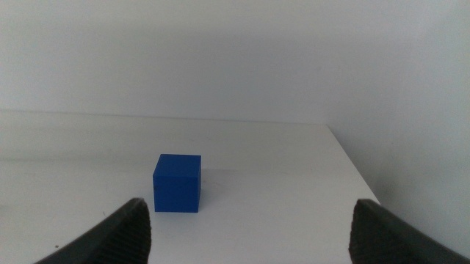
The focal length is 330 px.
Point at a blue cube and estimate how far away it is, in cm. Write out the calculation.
Position in the image: (177, 173)
Endpoints: (176, 211), (177, 154)
Size in the image = sqrt((177 - 176)^2 + (211 - 154)^2) = 57 px
Actual size: about 6.8 cm
Depth = focal length * actual size / size in the image = 330 * 6.8 / 57 = 39.4 cm
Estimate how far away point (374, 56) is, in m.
0.617
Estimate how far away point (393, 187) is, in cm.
65.3
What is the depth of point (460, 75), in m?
0.487
